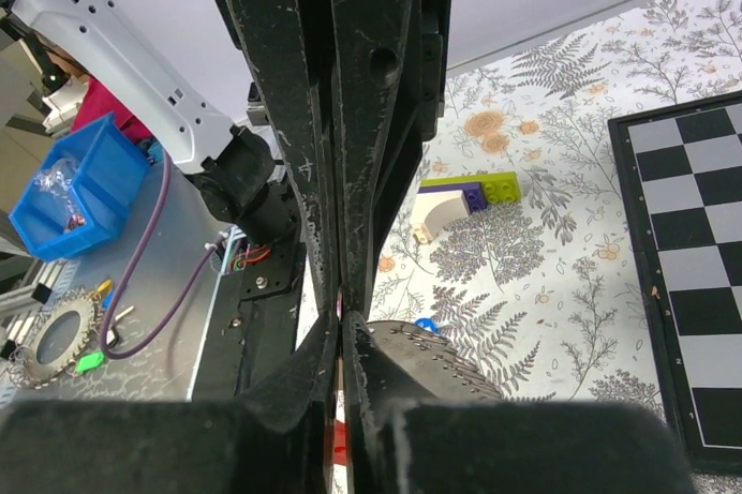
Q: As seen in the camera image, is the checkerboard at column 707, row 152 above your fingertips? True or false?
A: True.
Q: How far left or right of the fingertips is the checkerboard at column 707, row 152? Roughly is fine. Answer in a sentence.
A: For the fingers to line up with the checkerboard at column 707, row 152, the hand should shift 298 millimeters to the right.
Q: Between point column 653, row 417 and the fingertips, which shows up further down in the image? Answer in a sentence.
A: In the image, point column 653, row 417 appears further down.
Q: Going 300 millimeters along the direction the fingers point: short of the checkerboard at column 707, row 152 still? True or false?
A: False.
